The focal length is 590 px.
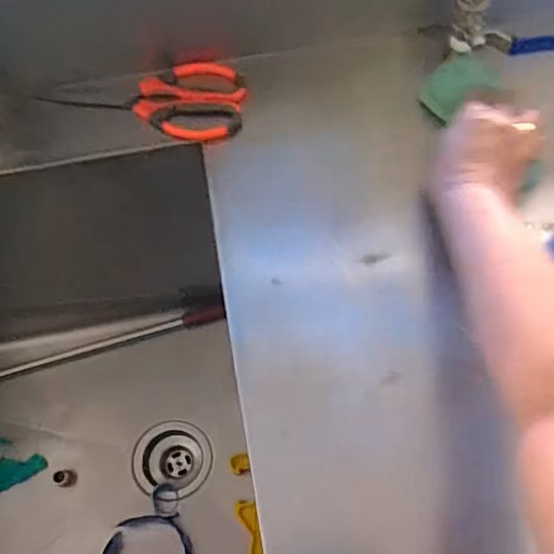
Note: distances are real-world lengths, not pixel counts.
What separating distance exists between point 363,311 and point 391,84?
271 mm

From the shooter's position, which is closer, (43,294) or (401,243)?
(401,243)

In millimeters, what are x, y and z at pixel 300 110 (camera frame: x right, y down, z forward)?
(30, -167, 641)

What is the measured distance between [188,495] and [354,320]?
45.6 centimetres

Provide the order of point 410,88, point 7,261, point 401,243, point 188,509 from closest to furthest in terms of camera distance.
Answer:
point 401,243
point 410,88
point 188,509
point 7,261

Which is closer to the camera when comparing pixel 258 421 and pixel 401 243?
pixel 258 421

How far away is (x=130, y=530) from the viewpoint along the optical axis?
78.8cm

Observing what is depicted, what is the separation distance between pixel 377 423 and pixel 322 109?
345 mm

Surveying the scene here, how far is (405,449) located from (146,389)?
786 millimetres

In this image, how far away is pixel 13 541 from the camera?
3.149 ft

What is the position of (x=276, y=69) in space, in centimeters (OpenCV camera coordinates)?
(0.4, -20.0, 61.8)

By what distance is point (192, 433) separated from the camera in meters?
0.85

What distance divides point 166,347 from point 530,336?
92.2cm

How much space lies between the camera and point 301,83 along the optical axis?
632mm

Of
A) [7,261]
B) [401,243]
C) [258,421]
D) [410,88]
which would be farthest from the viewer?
[7,261]

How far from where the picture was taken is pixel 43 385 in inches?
41.16

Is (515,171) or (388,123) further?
(388,123)

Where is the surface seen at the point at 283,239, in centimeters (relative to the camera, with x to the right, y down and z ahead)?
(0.9, -2.9, 53.3)

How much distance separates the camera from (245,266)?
0.52 m

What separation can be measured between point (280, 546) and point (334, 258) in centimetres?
24.7

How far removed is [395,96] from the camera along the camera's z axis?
0.65 metres

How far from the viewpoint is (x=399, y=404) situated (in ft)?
1.57

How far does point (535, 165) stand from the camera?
20.91 inches
